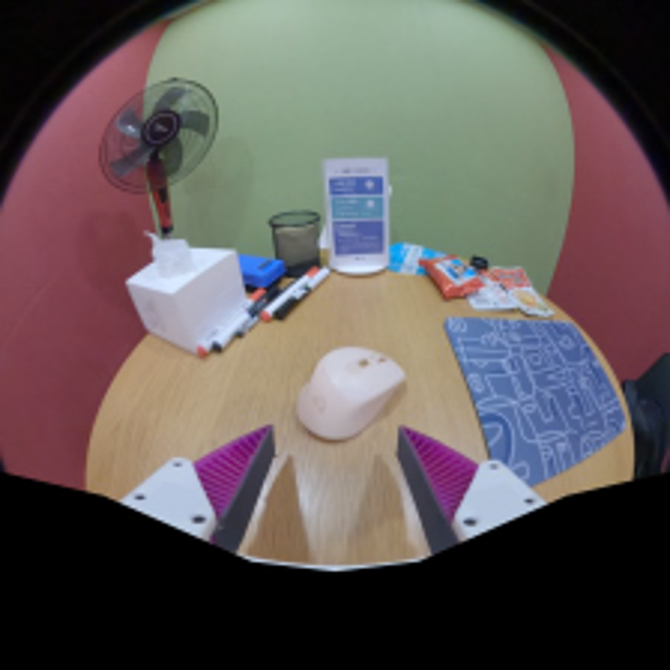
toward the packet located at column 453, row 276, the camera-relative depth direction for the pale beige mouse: farther
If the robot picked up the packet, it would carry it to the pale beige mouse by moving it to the left in the frame.
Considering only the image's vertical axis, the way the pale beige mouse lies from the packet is down.
